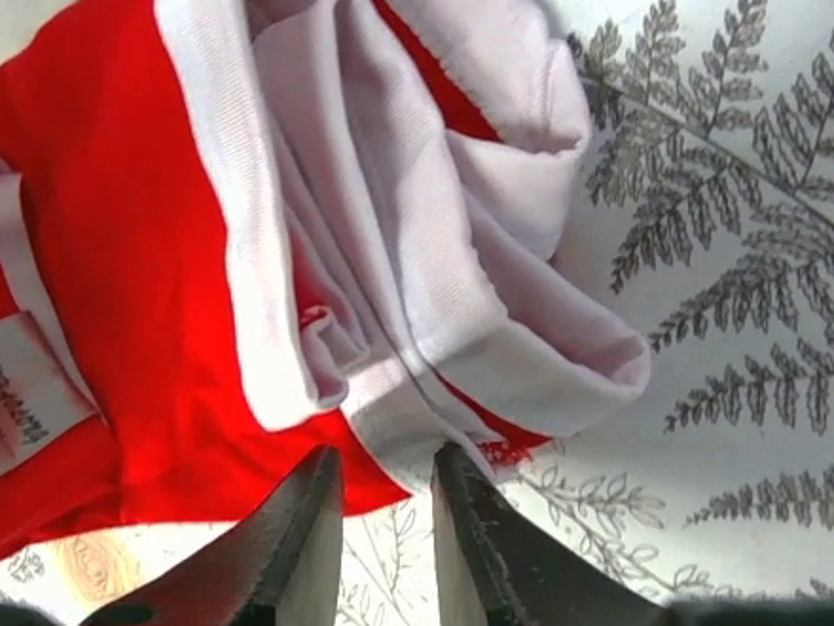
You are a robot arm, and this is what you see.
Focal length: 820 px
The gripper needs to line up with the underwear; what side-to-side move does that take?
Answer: left 0.9 in
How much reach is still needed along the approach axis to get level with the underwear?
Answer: 0.7 in
